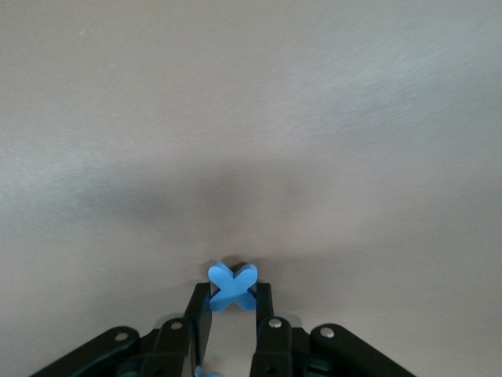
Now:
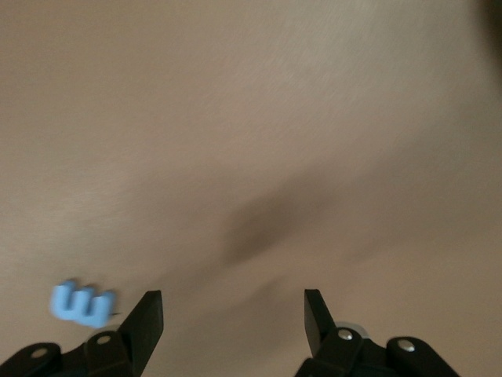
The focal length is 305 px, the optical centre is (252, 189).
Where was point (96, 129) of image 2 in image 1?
[275, 197]
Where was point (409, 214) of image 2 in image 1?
out of view
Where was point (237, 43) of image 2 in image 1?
[469, 160]
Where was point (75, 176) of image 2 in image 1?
[229, 238]
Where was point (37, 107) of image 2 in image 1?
[217, 148]
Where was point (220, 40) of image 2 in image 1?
[452, 150]
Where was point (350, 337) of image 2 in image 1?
on the gripper
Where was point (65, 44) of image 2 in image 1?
[280, 93]
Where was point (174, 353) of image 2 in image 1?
out of view
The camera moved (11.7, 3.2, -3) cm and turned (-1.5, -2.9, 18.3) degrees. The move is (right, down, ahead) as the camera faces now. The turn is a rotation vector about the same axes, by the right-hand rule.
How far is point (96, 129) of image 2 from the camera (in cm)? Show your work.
Same point in image 1: (275, 197)
Lens distortion: small
With the camera's turn undone = (275, 197) rotated by (1.5, 2.9, -18.3) degrees = (290, 179)
Parallax in x = 290 - 96 = 194 px
Pixels from centre = 290 - 252 = 38 px
Depth = (focal length * move right - pixels from centre * move ahead) / parallax = (305 * 11.7 - 38 * (-3)) / 194 = (3568.5 - (-114)) / 194 = 3682.5 / 194 = 19.0 cm
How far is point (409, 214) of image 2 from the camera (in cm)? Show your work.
Same point in image 1: out of view, so can't triangulate
Depth by eye ≈ 19.2 cm
